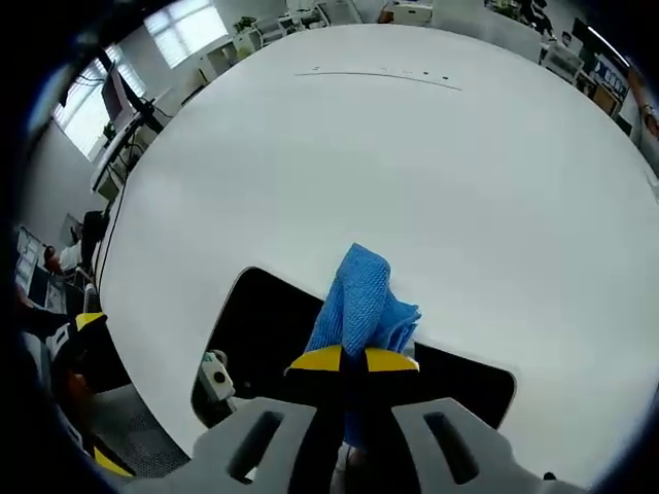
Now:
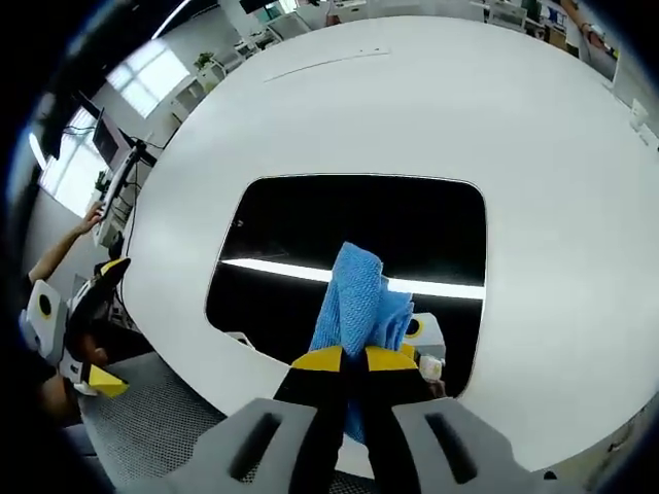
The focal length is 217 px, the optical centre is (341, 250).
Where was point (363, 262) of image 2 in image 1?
moved
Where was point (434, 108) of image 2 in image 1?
[512, 229]
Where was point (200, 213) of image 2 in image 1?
[173, 271]
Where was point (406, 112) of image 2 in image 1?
[478, 226]
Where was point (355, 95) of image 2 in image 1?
[412, 154]
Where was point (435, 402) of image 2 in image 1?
on the gripper
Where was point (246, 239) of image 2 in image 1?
[226, 365]
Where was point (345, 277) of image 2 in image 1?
moved
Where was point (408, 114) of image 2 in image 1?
[480, 232]
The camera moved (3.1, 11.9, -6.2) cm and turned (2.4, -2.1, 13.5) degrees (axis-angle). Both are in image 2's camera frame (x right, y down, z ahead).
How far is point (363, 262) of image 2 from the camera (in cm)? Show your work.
Same point in image 1: it moved, so can't triangulate
Estimated depth ≈ 10.8 cm
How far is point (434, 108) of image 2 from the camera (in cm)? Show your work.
Same point in image 1: (512, 229)
Lens distortion: too large to triangulate
Estimated depth ≈ 19.3 cm
